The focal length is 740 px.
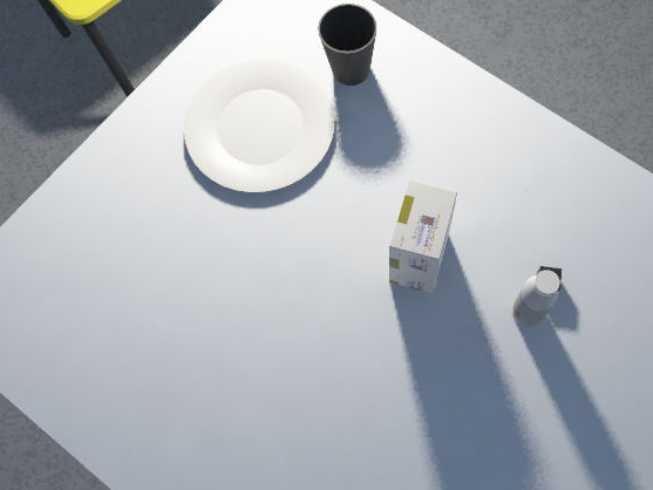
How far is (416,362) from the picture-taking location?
100.8 cm

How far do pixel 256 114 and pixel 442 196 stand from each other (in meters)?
0.372

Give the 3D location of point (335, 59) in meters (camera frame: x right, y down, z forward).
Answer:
(0.014, -0.273, 1.089)

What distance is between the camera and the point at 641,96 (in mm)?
2041

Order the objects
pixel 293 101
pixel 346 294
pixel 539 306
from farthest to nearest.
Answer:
pixel 293 101 > pixel 346 294 > pixel 539 306

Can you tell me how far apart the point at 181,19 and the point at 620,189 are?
158.0cm

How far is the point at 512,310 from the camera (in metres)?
1.009

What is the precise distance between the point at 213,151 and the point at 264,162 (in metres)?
0.078

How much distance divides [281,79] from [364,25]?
6.07 inches

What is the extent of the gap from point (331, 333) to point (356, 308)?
50 mm

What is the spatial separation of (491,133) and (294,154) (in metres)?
0.302

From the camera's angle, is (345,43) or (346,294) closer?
(346,294)

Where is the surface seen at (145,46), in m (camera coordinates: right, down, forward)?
(-0.530, -0.585, 2.226)

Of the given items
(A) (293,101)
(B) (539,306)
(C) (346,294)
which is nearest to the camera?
(B) (539,306)

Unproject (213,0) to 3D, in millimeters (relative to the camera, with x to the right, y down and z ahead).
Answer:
(-338, -737, 2264)

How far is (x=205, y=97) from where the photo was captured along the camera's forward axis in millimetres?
1164

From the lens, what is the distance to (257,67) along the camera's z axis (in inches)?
46.27

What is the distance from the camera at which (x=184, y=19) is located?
7.377 ft

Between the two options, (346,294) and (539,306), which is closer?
(539,306)

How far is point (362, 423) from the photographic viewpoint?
986 millimetres

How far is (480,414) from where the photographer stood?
3.204ft

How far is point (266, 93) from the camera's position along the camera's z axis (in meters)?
1.168
